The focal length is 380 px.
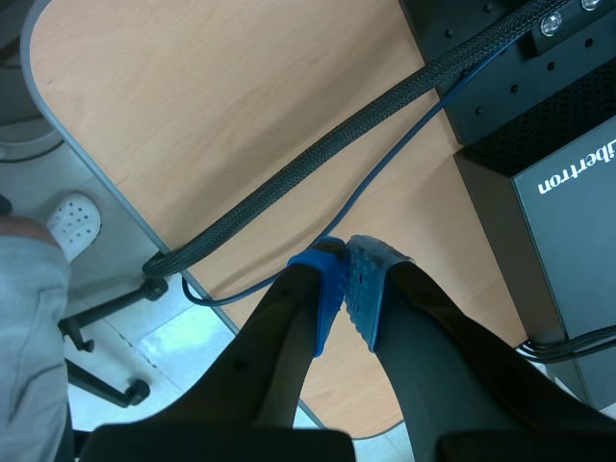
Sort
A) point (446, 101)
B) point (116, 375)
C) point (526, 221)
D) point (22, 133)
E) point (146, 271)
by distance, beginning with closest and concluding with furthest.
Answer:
point (526, 221) < point (446, 101) < point (146, 271) < point (22, 133) < point (116, 375)

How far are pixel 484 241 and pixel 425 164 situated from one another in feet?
0.30

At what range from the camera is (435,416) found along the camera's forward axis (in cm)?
8.0

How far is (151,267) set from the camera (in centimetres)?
29.7

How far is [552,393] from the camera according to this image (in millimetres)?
62

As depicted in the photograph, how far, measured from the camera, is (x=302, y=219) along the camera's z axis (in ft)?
0.98

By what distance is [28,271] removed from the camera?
1.732 ft

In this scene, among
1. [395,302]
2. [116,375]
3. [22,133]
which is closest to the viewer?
[395,302]

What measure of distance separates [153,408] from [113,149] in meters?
1.16

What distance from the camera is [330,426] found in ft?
1.26

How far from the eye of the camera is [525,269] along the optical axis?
0.939ft

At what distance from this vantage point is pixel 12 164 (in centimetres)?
88.9

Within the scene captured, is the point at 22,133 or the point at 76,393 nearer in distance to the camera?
the point at 22,133

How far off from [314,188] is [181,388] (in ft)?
3.58

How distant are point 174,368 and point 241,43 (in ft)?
3.58

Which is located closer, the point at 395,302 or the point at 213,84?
the point at 395,302

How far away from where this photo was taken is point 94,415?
3.824ft

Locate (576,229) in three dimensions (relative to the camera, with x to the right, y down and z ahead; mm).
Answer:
(174, -6, 247)

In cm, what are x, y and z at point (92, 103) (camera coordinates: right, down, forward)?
(-14.5, -9.0, 24.9)

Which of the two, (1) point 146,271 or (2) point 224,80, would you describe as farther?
(1) point 146,271

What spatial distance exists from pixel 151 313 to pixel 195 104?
934 millimetres

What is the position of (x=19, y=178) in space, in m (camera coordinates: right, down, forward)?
(-0.704, -0.146, 0.904)

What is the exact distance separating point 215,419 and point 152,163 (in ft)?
0.81
